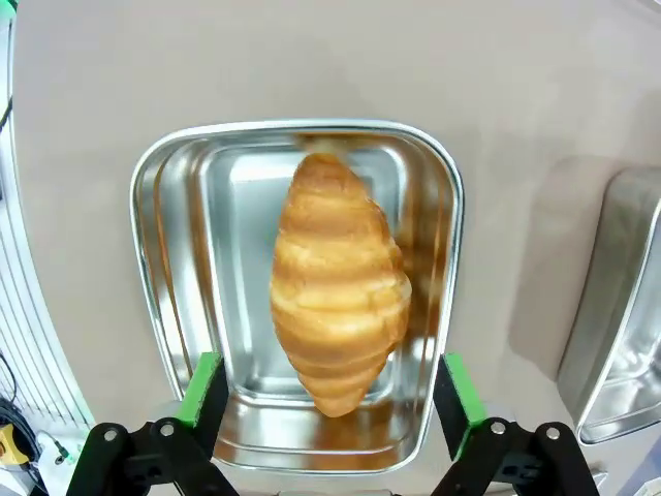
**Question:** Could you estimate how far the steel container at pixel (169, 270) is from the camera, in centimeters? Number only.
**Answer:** 15.9

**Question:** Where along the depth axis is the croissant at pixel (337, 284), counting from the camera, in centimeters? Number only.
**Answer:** 15.5

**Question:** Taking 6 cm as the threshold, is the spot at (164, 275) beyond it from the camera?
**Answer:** Yes

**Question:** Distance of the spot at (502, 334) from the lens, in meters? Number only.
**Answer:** 0.215

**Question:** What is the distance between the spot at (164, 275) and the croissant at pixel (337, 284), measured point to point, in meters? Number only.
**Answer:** 0.077

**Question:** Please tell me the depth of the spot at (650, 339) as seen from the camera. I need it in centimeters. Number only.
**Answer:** 21.5

